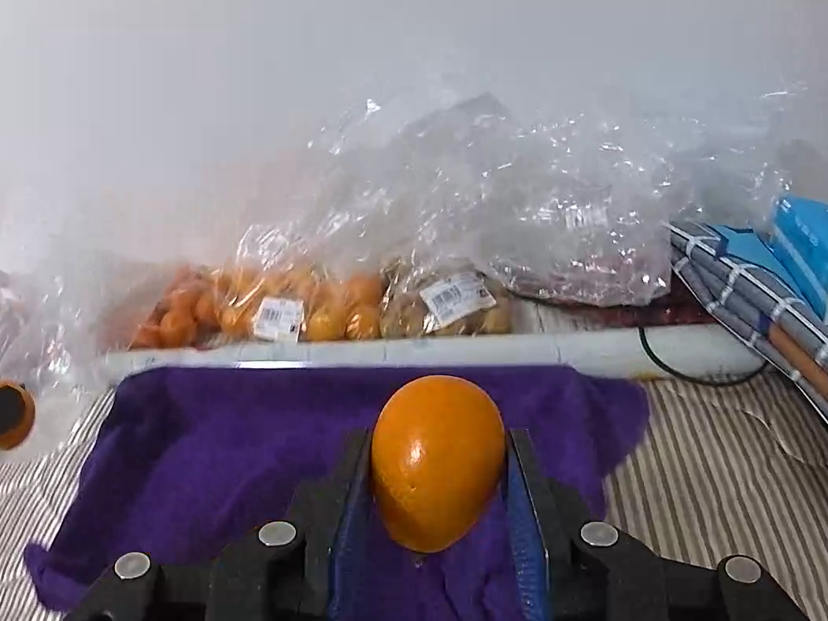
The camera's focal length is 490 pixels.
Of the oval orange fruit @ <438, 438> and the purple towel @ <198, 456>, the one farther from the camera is the purple towel.
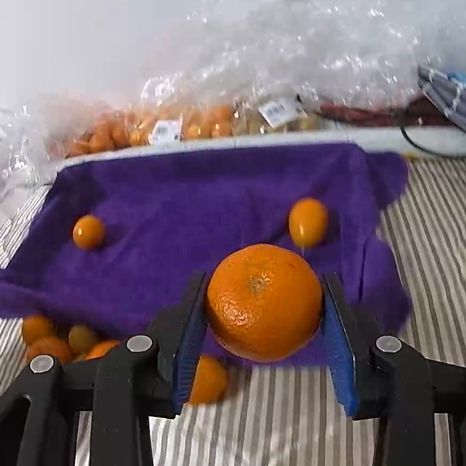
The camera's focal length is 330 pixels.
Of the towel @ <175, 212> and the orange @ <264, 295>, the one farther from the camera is the towel.
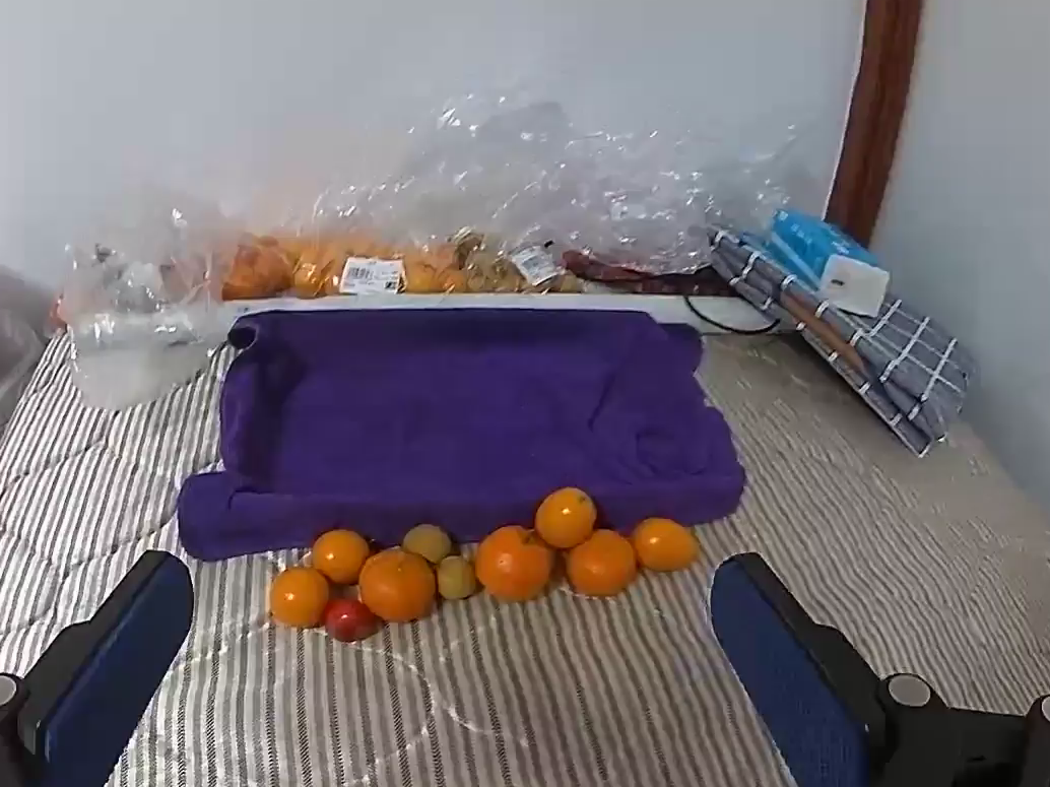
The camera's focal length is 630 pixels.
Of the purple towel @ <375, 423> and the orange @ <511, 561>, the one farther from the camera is the purple towel.
